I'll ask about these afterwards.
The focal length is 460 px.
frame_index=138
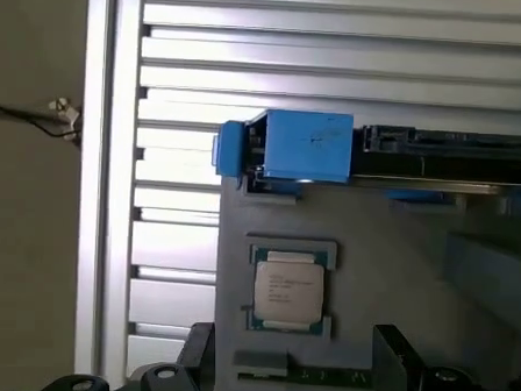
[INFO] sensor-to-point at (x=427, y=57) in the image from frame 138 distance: 28.3 cm
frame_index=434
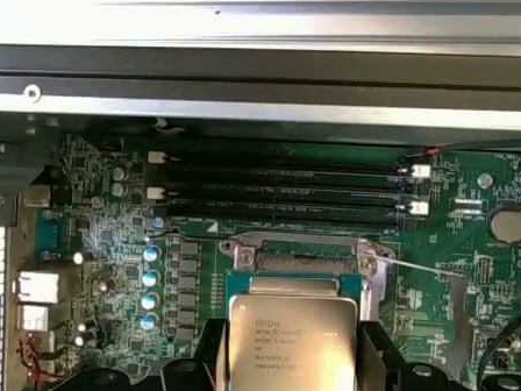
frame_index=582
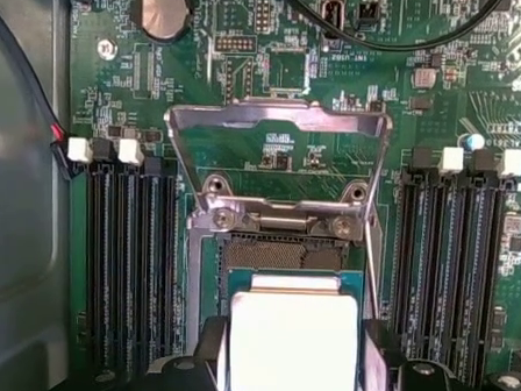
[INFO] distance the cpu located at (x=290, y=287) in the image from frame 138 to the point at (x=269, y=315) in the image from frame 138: 2.2 cm
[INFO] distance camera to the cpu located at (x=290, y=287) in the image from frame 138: 27.5 cm
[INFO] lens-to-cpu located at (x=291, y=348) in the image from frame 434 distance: 13.9 cm
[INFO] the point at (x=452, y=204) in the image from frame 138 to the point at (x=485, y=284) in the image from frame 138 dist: 4.9 cm
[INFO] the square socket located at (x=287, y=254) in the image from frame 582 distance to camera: 18.1 cm
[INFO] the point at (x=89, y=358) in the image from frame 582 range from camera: 19.9 cm
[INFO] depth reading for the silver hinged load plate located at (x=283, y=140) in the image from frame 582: 18.2 cm
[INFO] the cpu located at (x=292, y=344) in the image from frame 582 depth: 14.1 cm
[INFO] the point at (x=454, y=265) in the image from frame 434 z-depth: 26.8 cm
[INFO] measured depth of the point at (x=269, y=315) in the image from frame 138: 27.7 cm
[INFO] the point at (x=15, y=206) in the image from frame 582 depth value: 16.5 cm
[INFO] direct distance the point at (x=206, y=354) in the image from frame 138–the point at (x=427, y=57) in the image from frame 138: 23.8 cm
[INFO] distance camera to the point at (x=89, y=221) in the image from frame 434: 28.7 cm
